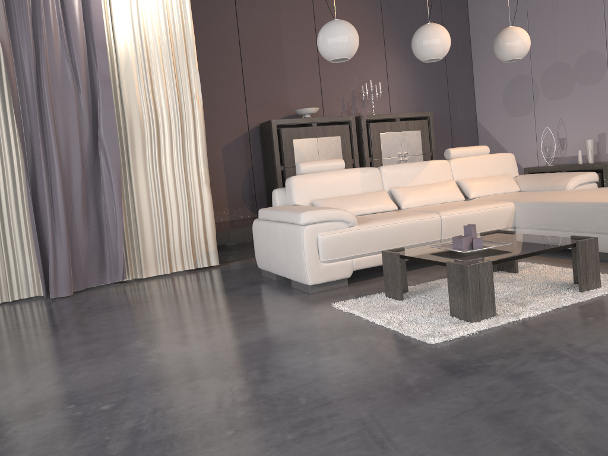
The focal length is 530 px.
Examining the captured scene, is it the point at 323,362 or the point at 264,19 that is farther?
the point at 264,19

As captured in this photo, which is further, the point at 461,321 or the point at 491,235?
the point at 491,235

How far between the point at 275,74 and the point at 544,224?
358 cm

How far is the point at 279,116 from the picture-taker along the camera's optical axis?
6.24 m

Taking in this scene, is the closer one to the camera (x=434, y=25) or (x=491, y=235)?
(x=491, y=235)

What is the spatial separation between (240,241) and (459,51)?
4462 millimetres

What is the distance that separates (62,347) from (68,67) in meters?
2.30

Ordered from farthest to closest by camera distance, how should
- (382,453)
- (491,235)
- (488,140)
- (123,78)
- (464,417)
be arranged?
(488,140)
(123,78)
(491,235)
(464,417)
(382,453)

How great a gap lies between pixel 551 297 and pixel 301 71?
440 centimetres

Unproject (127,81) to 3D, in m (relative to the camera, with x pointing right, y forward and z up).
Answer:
(-1.47, 4.39, 1.00)

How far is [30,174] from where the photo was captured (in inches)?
158

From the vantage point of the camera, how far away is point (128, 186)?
4397 millimetres

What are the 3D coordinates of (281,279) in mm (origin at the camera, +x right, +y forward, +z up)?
(-164, 3885, -571)

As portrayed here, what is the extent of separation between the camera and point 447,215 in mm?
3753

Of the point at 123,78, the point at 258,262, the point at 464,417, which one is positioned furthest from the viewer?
the point at 123,78

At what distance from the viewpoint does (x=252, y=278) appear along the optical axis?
4.04m

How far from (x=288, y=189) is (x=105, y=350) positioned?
1.87 m

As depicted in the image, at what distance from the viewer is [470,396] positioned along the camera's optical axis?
1.72 meters

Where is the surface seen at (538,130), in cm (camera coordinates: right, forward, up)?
(296, 665, 90)

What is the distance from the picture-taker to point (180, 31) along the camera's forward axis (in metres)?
4.57

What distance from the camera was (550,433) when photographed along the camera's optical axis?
4.75ft

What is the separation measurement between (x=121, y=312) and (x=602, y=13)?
18.8ft

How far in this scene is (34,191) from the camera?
4.02m
